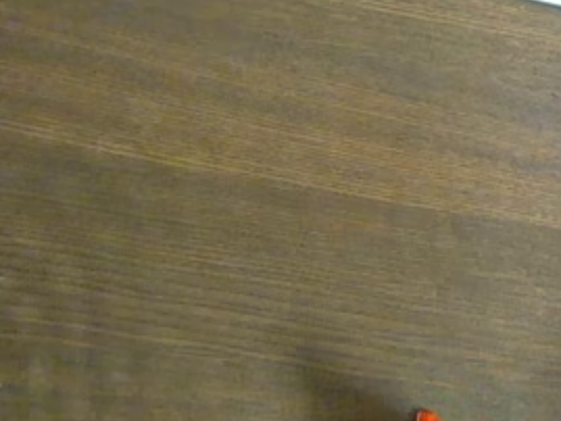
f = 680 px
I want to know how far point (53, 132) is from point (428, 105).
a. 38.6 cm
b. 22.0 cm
b
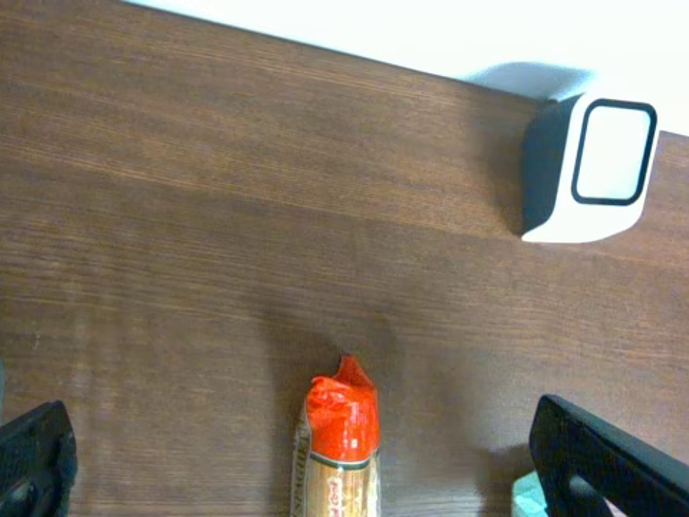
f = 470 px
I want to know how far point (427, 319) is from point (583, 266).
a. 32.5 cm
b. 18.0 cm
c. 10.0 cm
b
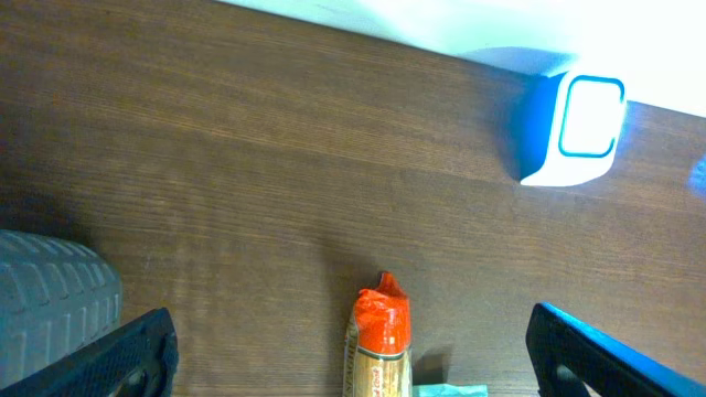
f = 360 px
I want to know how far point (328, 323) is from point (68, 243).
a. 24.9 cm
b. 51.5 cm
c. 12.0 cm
a
